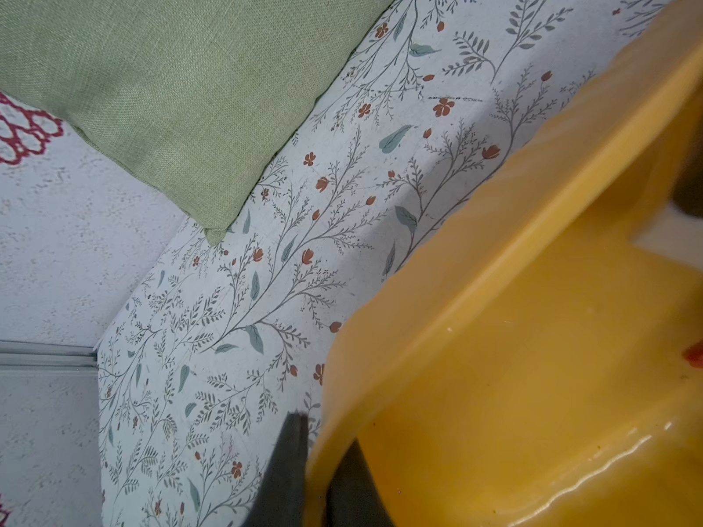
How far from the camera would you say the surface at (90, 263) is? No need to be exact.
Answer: Approx. 44 centimetres
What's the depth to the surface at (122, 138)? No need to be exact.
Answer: Approx. 27 centimetres
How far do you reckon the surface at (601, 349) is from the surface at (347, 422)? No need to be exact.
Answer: Approx. 14 centimetres
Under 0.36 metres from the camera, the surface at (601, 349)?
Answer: Yes
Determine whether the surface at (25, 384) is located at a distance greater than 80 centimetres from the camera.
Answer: No
